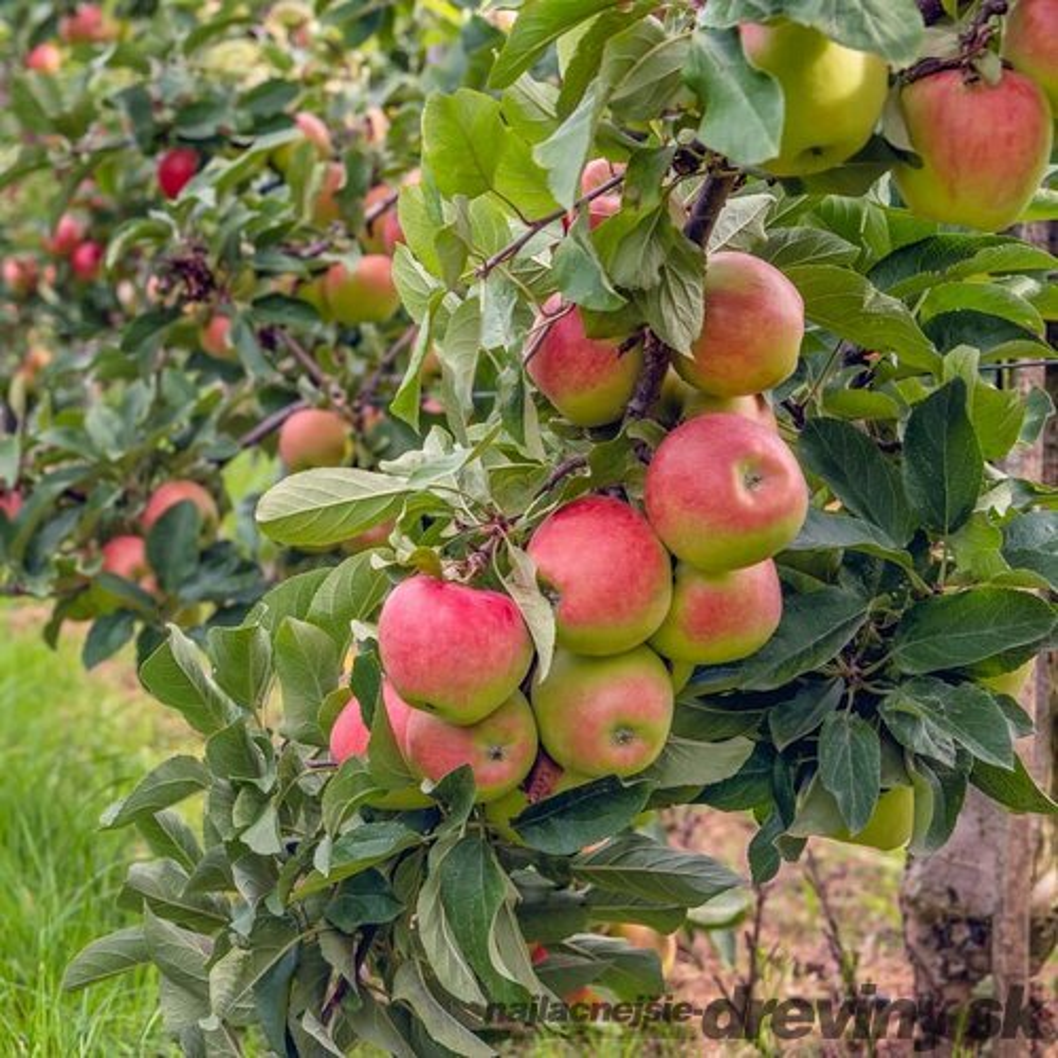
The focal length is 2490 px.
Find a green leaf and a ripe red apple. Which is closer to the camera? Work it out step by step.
Green leaf: pixel (654, 872), depth: about 127.5 cm
Ripe red apple: pixel (724, 494), depth: about 104.7 cm
Comparison: 104.7 < 127.5
Closer: ripe red apple
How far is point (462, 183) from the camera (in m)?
1.110
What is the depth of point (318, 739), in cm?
123.6
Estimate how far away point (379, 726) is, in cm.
111.9
